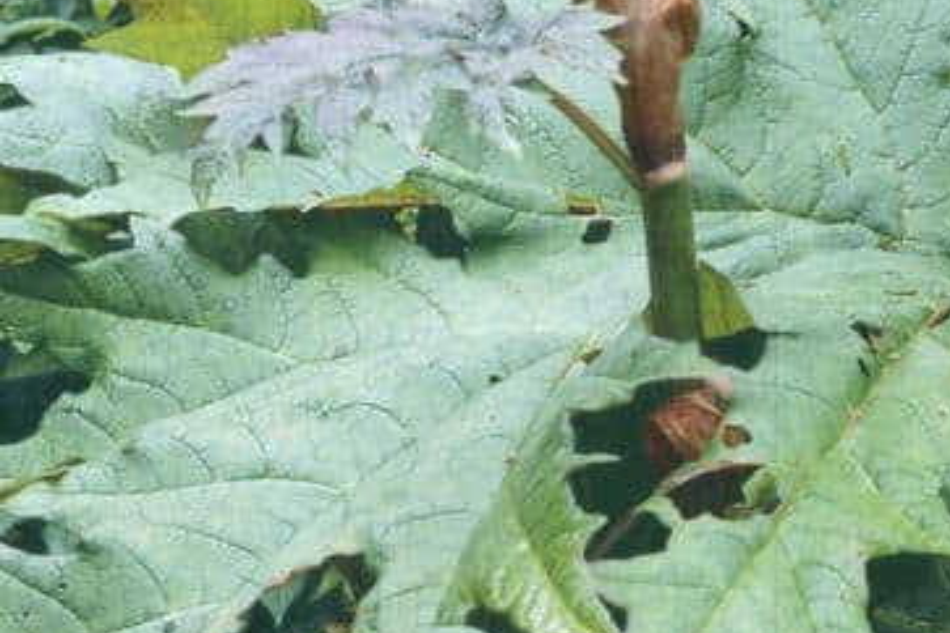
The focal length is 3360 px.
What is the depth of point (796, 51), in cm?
210.1
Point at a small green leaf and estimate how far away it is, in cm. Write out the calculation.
Location: (197, 14)
Endpoints: (90, 43), (312, 9)
Span in pixels = sqrt((312 - 90)^2 + (43 - 9)^2) = 225 px
True span ≈ 13.6 cm
Depth = focal length * true span / span in pixels = 3360 * 13.6 / 225 = 203.1 cm
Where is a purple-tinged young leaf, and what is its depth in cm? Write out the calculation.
Location: (399, 71)
Endpoints: (194, 103), (608, 40)
Span in pixels = sqrt((608 - 194)^2 + (103 - 40)^2) = 419 px
True span ≈ 20.8 cm
Depth = focal length * true span / span in pixels = 3360 * 20.8 / 419 = 166.8 cm
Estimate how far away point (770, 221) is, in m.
2.02
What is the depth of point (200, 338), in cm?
192.3
